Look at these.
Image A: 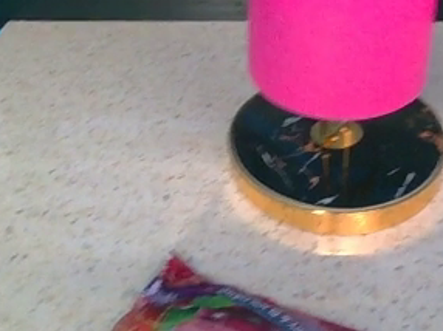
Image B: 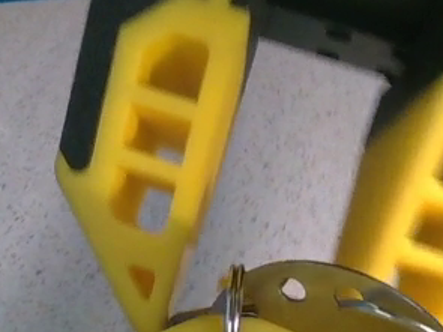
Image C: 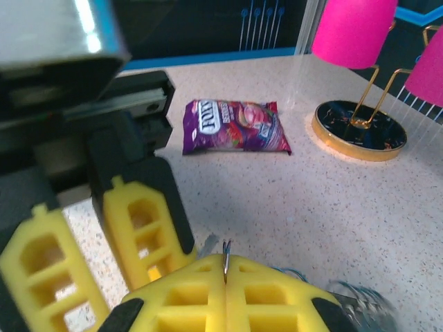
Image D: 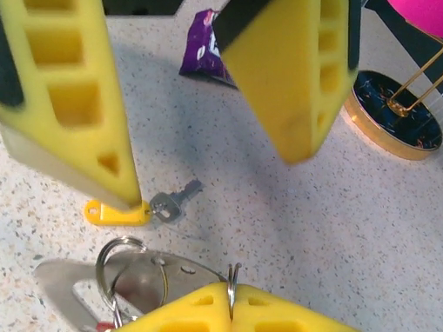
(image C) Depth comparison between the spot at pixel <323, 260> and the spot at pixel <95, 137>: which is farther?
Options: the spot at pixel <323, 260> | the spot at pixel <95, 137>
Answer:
the spot at pixel <323, 260>
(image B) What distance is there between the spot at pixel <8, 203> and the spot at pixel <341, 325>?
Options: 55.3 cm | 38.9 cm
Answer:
38.9 cm
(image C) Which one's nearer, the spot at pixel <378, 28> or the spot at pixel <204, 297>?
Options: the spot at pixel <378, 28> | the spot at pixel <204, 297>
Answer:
the spot at pixel <204, 297>
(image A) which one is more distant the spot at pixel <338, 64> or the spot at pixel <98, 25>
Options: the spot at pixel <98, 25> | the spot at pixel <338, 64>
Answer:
the spot at pixel <98, 25>
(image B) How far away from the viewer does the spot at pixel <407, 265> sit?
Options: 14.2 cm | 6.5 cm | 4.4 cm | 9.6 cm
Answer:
9.6 cm
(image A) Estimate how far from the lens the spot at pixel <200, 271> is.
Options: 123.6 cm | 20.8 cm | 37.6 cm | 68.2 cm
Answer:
37.6 cm
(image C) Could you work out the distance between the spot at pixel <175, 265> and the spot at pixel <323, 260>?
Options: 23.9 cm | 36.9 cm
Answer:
23.9 cm
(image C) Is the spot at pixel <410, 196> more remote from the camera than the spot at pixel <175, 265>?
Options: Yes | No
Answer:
Yes
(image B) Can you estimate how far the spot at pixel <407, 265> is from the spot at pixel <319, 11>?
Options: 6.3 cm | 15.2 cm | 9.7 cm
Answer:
6.3 cm
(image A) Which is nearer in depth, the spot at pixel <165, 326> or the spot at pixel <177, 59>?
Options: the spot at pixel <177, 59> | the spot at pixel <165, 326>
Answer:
the spot at pixel <165, 326>
